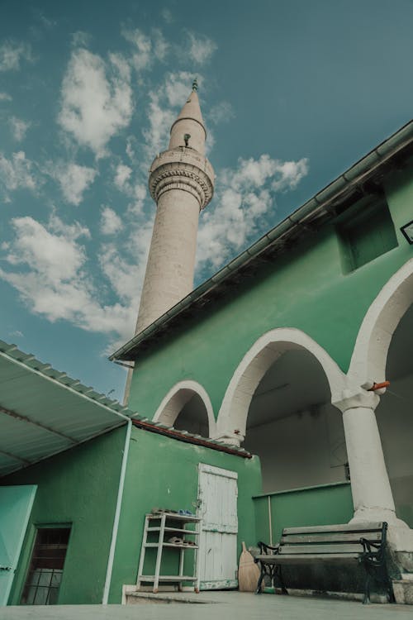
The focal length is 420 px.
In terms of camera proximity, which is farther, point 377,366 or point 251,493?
point 251,493

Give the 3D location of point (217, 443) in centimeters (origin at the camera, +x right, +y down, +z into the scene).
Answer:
(18, 211, 660)

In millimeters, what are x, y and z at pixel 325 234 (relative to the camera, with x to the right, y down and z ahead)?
(2053, -1309, 7230)

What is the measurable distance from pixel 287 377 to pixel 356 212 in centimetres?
456

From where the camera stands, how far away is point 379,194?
6684mm

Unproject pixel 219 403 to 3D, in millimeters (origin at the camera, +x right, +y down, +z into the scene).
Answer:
(247, 1793, 8055)

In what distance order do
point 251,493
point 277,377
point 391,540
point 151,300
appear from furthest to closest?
point 151,300, point 277,377, point 251,493, point 391,540

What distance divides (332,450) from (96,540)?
23.6 feet

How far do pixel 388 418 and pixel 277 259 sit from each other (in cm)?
477

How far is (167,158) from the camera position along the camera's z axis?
1698cm

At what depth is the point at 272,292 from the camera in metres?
7.84

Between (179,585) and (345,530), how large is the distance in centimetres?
222

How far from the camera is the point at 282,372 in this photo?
9867 millimetres

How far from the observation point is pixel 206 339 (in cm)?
912

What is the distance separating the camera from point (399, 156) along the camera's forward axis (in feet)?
20.2

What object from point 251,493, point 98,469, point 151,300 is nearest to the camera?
point 98,469

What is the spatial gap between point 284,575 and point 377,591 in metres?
1.37

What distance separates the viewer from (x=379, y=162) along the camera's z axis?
20.2 ft

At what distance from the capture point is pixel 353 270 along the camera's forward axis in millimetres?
6676

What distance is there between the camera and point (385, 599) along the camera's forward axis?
12.7 ft

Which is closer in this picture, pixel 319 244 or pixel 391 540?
pixel 391 540

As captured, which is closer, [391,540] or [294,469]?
[391,540]

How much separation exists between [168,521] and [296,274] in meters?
4.48
